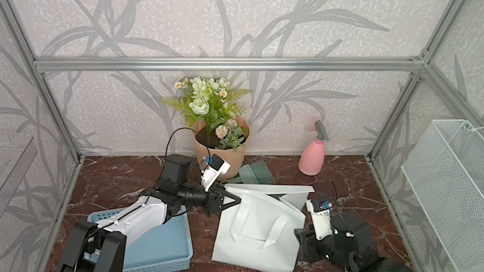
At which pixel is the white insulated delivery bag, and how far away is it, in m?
(257, 231), 0.867 m
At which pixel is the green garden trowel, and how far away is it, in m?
(258, 172), 1.160 m
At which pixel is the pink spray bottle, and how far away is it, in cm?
(311, 162), 114.6 cm
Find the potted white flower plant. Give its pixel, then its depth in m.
(212, 106), 0.943 m
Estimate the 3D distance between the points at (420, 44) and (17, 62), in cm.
119.7
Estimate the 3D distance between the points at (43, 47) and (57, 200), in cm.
52.0
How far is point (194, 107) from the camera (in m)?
0.942
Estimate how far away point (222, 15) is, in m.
0.881
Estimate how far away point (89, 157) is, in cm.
124.8
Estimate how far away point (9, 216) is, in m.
0.888
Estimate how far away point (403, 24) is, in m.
0.901
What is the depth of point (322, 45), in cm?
95.0
